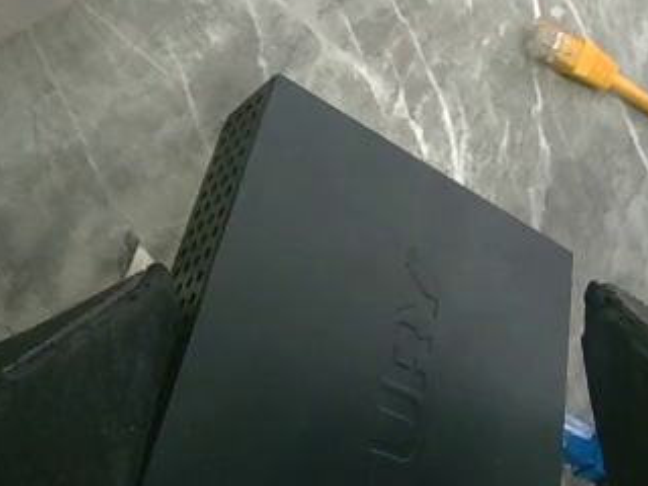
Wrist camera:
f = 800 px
* **the surface at (604, 102) depth from viewpoint:** 297 mm
* **measured depth of the surface at (559, 331):** 201 mm
* **proximity winner the surface at (592, 181) vs the surface at (446, 408):** the surface at (446, 408)
* **sensor-to-surface at (343, 25) distance:** 231 mm
* **lens-to-surface at (67, 114) distance:** 176 mm
* **the surface at (239, 280) camera range:** 153 mm
* **the surface at (446, 408) / the surface at (559, 331) distance:** 47 mm
